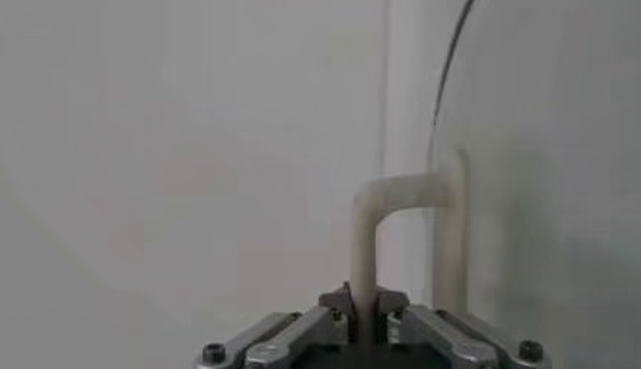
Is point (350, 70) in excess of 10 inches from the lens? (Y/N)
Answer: Y
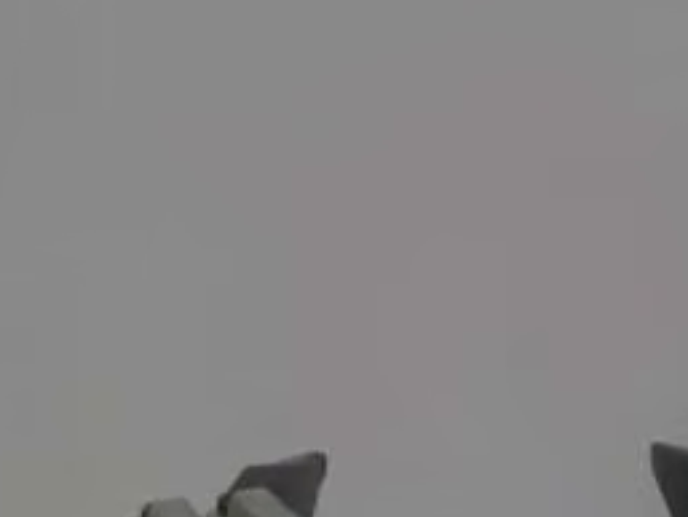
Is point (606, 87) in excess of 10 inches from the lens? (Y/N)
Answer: Y
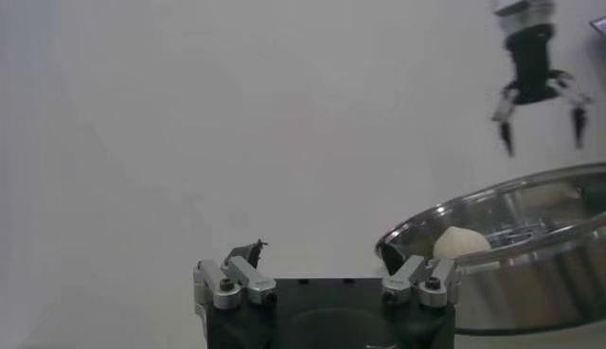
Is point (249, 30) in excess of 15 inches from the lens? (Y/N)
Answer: Y
